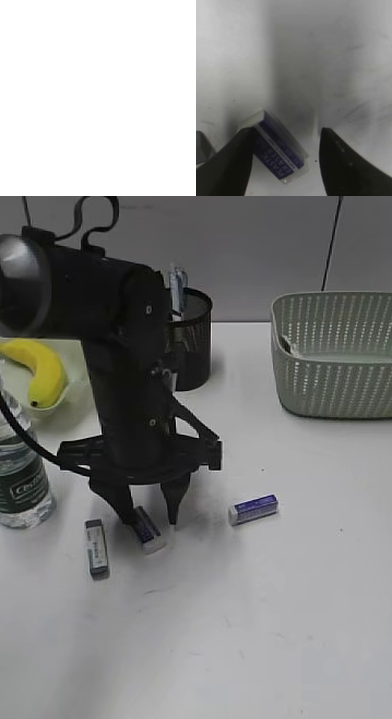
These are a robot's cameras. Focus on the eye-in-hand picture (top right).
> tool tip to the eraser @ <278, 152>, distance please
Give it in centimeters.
1.0 centimeters in a straight line.
